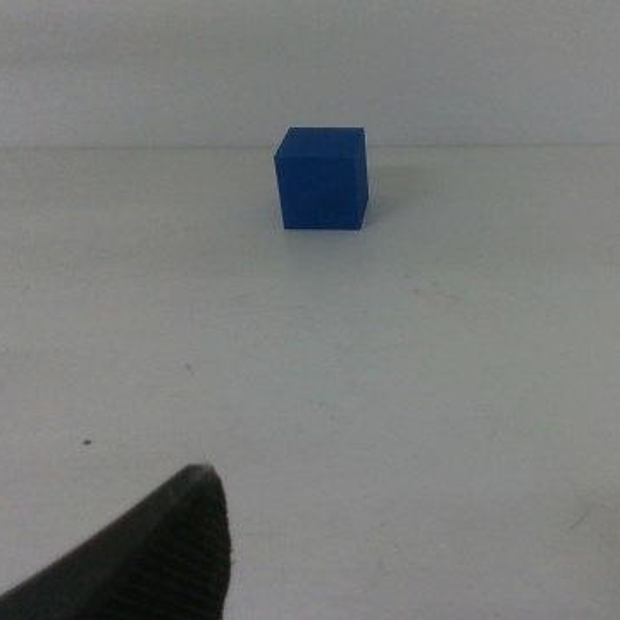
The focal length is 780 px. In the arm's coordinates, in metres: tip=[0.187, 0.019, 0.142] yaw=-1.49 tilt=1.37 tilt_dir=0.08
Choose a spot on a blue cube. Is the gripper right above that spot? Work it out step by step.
Blue cube: at (322, 178)
Where the gripper would land: below the picture
Gap right in the picture ≈ -0.072 m
Gap up in the picture ≈ 0.382 m
Picture right, in the arm's axes = (cos(yaw), sin(yaw)) = (cos(-1.49), sin(-1.49)) = (0.081, -0.997)
Picture up, in the arm's axes = (-sin(yaw), cos(yaw)) = (0.997, 0.081)
Move = gap right × picture right + gap up × picture up = -0.072 × (0.081, -0.997) + 0.382 × (0.997, 0.081) = (0.375, 0.103) m
Goal = tip + move = (0.187, 0.019) + (0.375, 0.103) = (0.562, 0.122) m
Distance to move = √(0.375² + 0.103²) = 0.389 m
Lined up (within 0.02 m)? 0.389 ≥ 0.02, so no
